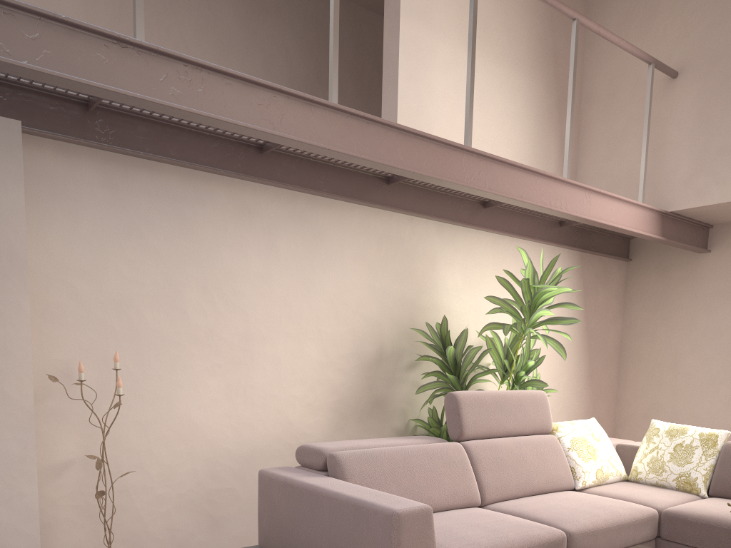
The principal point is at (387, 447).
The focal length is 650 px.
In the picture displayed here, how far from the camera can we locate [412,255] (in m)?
4.22

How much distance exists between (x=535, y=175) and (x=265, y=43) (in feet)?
9.65

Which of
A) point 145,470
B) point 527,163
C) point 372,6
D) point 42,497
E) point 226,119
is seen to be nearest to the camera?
point 226,119

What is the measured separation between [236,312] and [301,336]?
424mm

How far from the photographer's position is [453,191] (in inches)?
170

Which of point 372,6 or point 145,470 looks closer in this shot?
point 145,470

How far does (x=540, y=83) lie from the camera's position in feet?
16.1

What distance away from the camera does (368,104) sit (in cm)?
601

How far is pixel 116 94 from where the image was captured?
235 cm

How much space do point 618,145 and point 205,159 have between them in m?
3.34

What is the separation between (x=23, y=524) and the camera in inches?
111

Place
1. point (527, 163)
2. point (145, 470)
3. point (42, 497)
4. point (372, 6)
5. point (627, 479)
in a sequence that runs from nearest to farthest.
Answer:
1. point (42, 497)
2. point (145, 470)
3. point (627, 479)
4. point (527, 163)
5. point (372, 6)

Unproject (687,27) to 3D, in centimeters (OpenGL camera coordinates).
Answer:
(211, 296, -456)

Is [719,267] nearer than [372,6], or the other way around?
[719,267]

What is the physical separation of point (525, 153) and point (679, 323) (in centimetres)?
192

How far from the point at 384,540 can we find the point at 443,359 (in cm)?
209

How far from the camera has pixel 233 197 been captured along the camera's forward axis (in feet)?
11.2

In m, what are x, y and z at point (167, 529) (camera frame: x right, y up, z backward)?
(-1.16, -0.44, -3.41)

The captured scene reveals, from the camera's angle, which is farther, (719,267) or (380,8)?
(380,8)

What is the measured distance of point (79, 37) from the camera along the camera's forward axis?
2.26 m

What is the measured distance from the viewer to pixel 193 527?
138 inches

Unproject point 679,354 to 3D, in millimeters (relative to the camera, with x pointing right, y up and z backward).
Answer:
(2454, 773, -5442)

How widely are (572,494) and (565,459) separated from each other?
28 cm
